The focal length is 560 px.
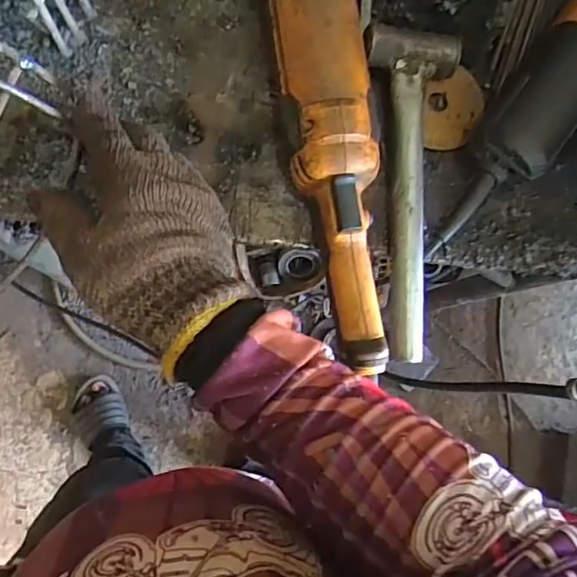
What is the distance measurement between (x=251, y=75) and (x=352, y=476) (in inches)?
11.89

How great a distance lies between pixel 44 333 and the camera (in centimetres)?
122.2

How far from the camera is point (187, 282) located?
0.318 meters

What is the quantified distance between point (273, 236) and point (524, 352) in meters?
1.067

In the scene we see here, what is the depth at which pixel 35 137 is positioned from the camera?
397 millimetres

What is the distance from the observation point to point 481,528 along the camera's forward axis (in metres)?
0.258

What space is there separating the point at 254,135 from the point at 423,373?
88.6 centimetres

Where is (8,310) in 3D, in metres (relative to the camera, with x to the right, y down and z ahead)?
(-0.603, 0.047, 1.214)

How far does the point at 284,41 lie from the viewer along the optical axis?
14.78 inches

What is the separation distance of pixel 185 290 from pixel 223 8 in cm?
24.7

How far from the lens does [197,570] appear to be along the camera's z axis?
0.269m

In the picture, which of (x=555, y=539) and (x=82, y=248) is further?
(x=82, y=248)

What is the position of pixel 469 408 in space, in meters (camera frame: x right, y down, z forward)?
(0.415, 0.276, 1.288)

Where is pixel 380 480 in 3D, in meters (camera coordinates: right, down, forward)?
(0.045, 0.094, 0.274)

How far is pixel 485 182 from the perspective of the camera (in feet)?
1.334

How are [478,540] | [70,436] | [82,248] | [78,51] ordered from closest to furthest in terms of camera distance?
1. [478,540]
2. [82,248]
3. [78,51]
4. [70,436]

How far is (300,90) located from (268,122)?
58 mm

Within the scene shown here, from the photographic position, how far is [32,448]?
118.7cm

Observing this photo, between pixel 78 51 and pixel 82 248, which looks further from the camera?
pixel 78 51

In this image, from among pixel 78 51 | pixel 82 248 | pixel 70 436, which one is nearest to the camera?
pixel 82 248

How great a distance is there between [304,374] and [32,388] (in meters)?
1.071

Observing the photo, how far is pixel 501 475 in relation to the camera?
0.914ft

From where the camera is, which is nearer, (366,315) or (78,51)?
(366,315)
